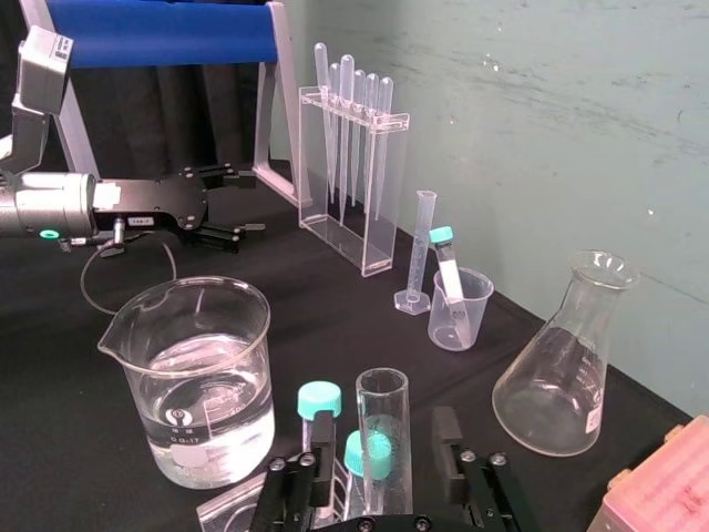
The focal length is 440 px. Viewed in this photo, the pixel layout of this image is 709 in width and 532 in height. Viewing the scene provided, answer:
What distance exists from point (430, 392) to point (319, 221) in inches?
13.38

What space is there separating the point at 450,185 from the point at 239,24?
1.691 feet

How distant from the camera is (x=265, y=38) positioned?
1.957 feet

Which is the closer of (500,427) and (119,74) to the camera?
(500,427)

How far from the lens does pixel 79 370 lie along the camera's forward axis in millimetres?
387

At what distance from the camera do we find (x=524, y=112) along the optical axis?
72.6 centimetres

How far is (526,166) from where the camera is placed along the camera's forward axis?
0.752 meters

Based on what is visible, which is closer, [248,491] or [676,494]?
[248,491]

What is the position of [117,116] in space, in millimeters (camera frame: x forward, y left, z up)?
(1057, 588, 382)

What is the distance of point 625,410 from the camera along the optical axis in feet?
1.253

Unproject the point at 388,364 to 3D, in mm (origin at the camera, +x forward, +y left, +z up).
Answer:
(418, -28, -87)

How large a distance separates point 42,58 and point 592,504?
48.1 cm

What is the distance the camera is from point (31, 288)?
1.581 ft

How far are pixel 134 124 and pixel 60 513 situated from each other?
1009 mm

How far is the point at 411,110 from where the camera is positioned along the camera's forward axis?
0.958 metres

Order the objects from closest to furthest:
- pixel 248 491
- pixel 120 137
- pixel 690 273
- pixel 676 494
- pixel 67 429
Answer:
pixel 248 491
pixel 676 494
pixel 67 429
pixel 690 273
pixel 120 137

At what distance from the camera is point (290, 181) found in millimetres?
780

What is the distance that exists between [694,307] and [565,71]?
0.385m

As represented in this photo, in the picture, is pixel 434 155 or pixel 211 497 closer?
pixel 211 497

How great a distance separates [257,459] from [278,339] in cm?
14.2

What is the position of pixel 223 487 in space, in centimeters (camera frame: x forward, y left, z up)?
(30.5, 9.5, -15.1)

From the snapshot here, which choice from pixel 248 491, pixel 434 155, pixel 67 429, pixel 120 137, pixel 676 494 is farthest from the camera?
pixel 120 137

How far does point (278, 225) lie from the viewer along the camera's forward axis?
2.097 ft
